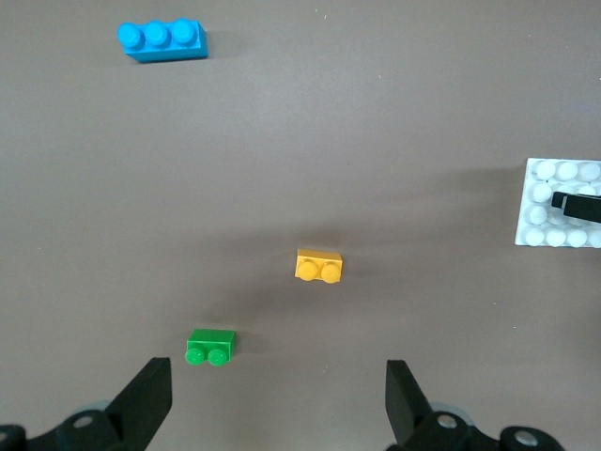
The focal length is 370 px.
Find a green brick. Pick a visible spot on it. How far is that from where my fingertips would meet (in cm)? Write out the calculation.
Where the fingertips would meet: pixel (280, 367), depth ≈ 16.4 cm
Green brick: pixel (209, 345), depth ≈ 51.8 cm
Forward = object depth - fingertip depth = 51.8 - 16.4 = 35.4 cm
Right of the fingertips ≈ -12.3 cm
Down from the fingertips ≈ 10.3 cm
Straight-line distance = sqrt(forward^2 + right^2 + down^2) = sqrt(35.4^2 + (-12.3)^2 + 10.3^2) = 38.9 cm
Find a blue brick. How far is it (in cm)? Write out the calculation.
Position in the image: (180, 39)
Opposite edges: (121, 43), (206, 37)
Span in the image = sqrt((206 - 121)^2 + (43 - 37)^2) = 85 px
Real span ≈ 10.0 cm
Depth = focal length * real span / span in the image = 370 * 10.0 / 85 = 43.5 cm
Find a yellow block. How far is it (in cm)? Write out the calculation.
Position in the image: (315, 265)
Opposite edges: (297, 264), (341, 269)
Span in the image = sqrt((341 - 297)^2 + (269 - 264)^2) = 44 px
Real span ≈ 5.9 cm
Depth = focal length * real span / span in the image = 370 * 5.9 / 44 = 49.6 cm
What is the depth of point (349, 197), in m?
0.518
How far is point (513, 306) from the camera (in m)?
0.560
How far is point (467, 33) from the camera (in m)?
0.478
